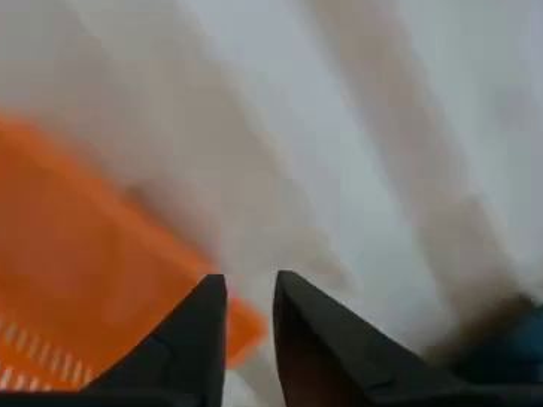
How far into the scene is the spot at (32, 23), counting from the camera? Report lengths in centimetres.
19.8
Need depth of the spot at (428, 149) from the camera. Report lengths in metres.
0.274
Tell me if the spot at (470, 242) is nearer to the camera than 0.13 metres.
No
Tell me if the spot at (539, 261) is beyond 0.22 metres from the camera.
Yes
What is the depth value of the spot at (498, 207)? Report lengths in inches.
11.9
